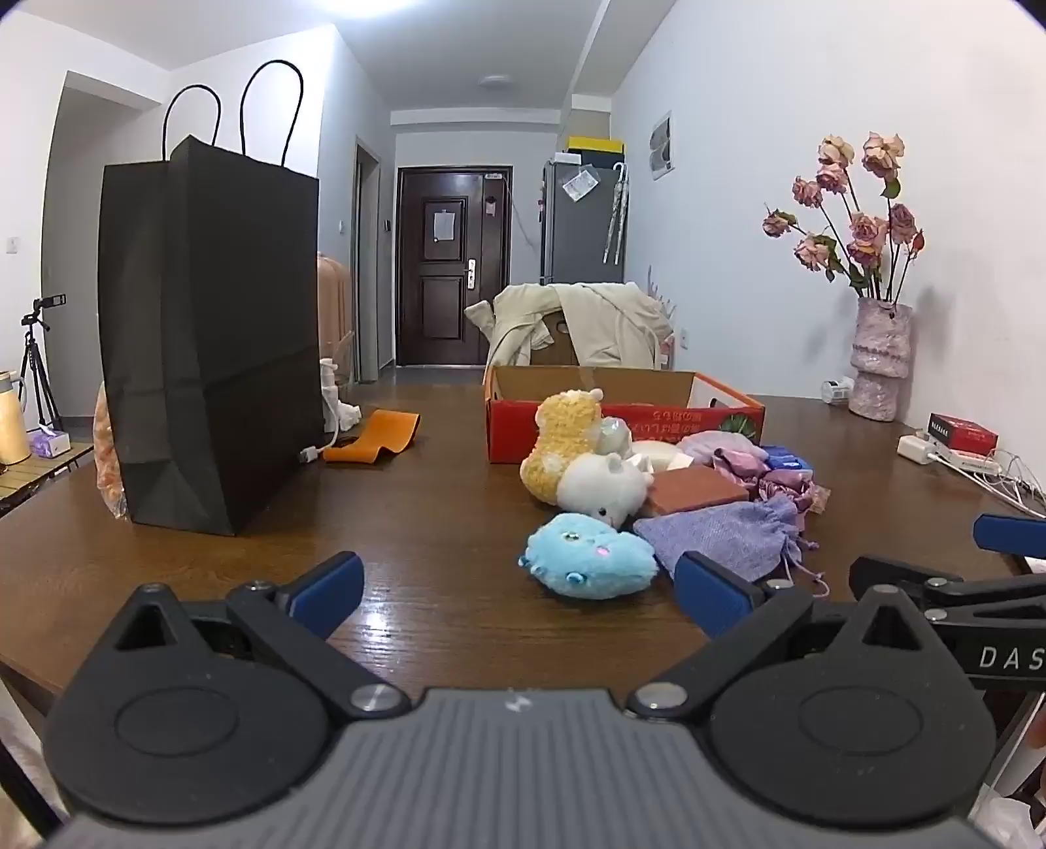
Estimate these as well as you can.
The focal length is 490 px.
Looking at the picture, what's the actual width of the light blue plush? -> It's about 8.3 cm across.
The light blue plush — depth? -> Looks like 29.4 cm.
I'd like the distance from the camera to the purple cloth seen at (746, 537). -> Close to 31.6 cm.
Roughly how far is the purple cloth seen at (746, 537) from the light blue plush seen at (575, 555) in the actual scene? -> Looks like 12.8 cm.
